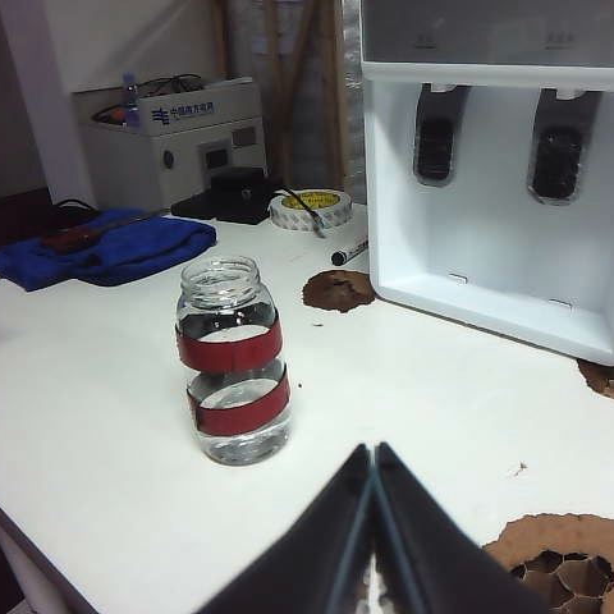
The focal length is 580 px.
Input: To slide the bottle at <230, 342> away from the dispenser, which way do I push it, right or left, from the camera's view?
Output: Left
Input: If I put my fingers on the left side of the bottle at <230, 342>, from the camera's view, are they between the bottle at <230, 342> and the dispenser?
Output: No
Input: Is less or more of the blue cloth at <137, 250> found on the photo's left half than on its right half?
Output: More
